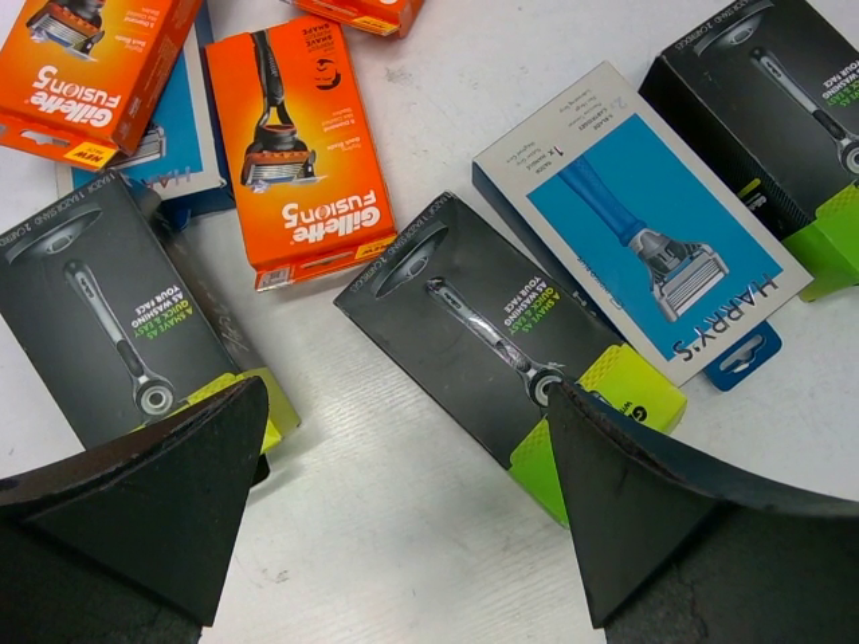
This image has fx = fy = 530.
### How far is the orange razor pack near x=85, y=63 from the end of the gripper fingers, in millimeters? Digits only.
347

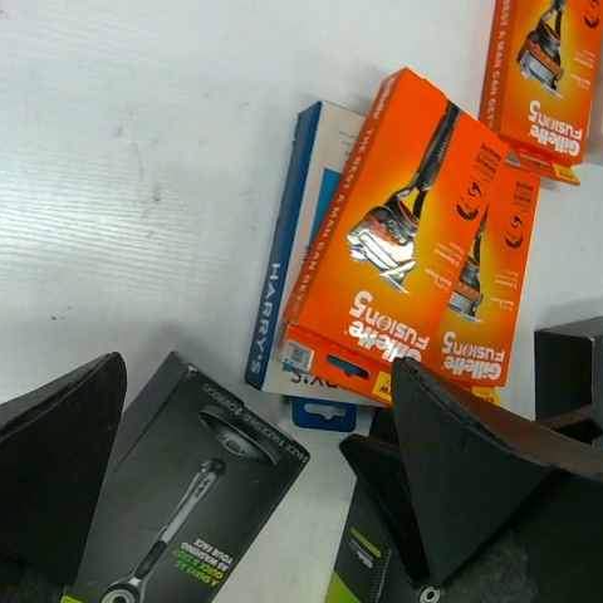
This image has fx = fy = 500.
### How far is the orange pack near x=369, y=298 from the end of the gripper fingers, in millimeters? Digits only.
170

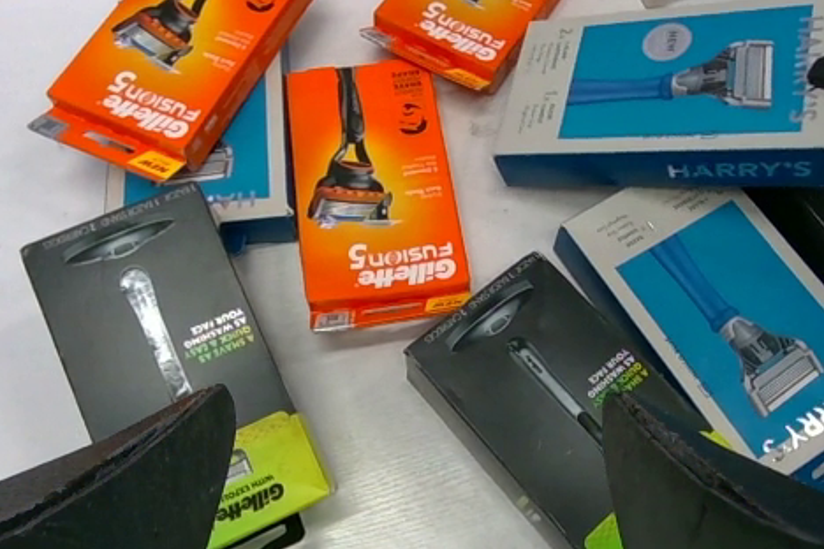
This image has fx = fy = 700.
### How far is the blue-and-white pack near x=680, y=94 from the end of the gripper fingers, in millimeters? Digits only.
339

